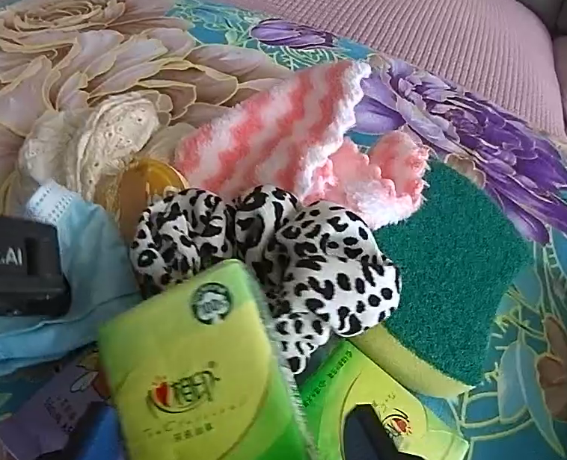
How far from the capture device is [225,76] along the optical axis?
0.31 m

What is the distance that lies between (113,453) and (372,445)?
0.06 metres

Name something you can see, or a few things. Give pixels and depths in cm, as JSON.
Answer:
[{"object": "green tissue pack", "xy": [212, 398], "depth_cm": 10.0}, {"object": "green sponge", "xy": [451, 278], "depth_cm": 17.2}, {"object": "mask", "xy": [84, 241], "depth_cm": 15.1}, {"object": "pink-and-white cloth", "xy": [279, 137], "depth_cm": 18.5}, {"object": "leopard scrunchie", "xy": [294, 256], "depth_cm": 13.5}]

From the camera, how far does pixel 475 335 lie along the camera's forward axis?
16.3 cm

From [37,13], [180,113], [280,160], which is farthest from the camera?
[37,13]

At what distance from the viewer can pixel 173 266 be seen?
0.450ft

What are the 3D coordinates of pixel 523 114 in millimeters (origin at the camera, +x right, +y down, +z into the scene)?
(234, -117, 396)

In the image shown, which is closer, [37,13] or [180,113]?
[180,113]

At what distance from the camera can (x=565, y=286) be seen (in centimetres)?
22.4

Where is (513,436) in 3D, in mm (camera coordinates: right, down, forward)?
(101, 83, 164)

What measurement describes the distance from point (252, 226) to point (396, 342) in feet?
0.21

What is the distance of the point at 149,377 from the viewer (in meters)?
0.10

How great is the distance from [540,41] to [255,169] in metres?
0.64

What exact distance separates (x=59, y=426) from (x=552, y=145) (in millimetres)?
374

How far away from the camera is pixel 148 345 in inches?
4.24

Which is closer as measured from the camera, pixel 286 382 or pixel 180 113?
pixel 286 382

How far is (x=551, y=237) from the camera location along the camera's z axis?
0.813ft

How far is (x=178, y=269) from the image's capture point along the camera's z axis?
13.7 centimetres
